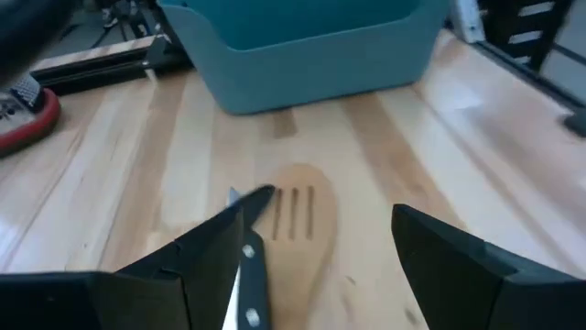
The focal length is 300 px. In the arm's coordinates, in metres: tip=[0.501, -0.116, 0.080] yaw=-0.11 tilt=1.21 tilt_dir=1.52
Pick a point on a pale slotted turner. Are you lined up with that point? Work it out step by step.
Pale slotted turner: pixel (298, 215)
Where the gripper would land if lowered vertically: (338, 319)
Offset right in the image ≈ -0.022 m
Offset up in the image ≈ 0.075 m
Image right, in the arm's axes = (cos(yaw), sin(yaw)) = (cos(-0.11), sin(-0.11)) = (0.994, -0.110)
Image up, in the arm's axes = (-sin(yaw), cos(yaw)) = (0.110, 0.994)
Move = offset right × image right + offset up × image up = -0.022 × (0.994, -0.110) + 0.075 × (0.110, 0.994) = (-0.014, 0.077) m
Target = tip + move = (0.501, -0.116) + (-0.014, 0.077) = (0.487, -0.039) m
Distance to move = √((-0.014)² + 0.077²) = 0.078 m
Lined up (within 0.02 m)? 0.078 ≥ 0.02, so no
